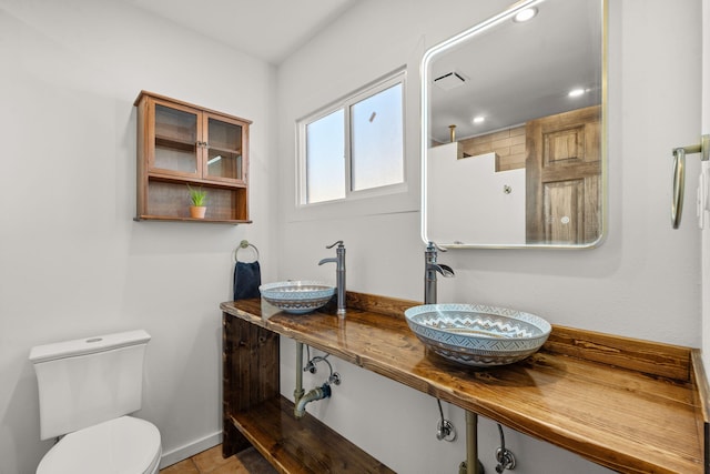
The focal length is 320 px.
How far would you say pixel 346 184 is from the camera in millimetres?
1896

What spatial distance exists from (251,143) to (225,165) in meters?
0.31

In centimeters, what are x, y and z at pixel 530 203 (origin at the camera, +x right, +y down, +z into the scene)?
(61, -12, 112)

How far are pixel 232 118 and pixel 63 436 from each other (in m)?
1.77

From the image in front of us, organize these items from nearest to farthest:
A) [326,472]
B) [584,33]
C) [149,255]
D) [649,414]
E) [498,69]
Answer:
[649,414]
[584,33]
[498,69]
[326,472]
[149,255]

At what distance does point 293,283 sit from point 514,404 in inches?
56.2

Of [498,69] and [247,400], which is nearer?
[498,69]

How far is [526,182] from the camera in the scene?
112 cm

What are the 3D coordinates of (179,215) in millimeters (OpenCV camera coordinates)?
(-1054, -126, 1920)

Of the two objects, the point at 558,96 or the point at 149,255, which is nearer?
the point at 558,96

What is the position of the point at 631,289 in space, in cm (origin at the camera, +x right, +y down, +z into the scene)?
(79, 15, 91)

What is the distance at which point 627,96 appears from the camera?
0.92 metres

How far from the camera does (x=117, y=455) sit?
49.3 inches

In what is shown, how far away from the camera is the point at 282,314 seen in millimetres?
1609

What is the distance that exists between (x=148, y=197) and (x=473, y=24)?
180cm

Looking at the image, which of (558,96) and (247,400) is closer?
(558,96)

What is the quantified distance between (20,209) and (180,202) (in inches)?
26.4

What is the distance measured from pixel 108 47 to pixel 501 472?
2.65 metres

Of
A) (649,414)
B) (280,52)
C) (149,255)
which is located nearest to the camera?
(649,414)

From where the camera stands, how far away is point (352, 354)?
104 cm

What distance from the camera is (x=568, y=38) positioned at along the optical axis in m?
1.04

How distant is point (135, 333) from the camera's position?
5.53 feet

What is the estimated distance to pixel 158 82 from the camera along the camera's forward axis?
1865 millimetres
